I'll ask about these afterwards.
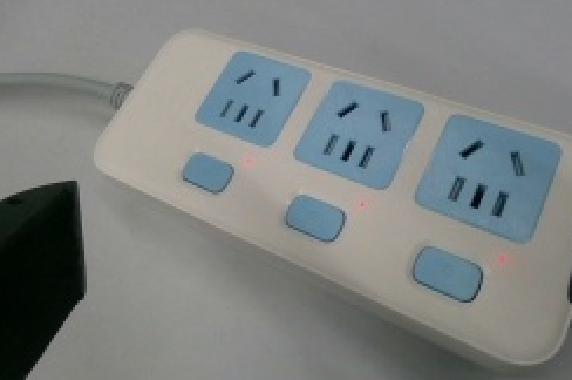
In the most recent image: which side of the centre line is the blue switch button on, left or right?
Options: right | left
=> right
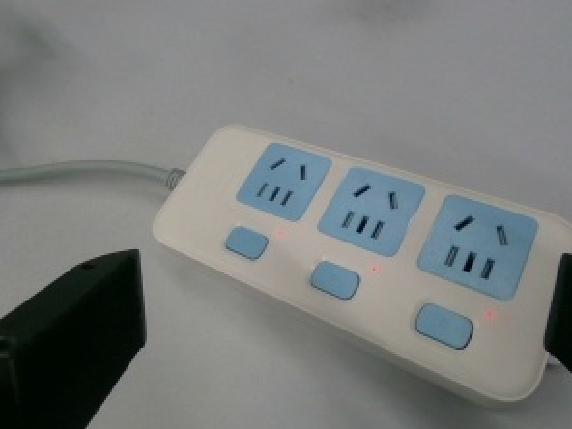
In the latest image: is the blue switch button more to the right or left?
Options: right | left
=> right
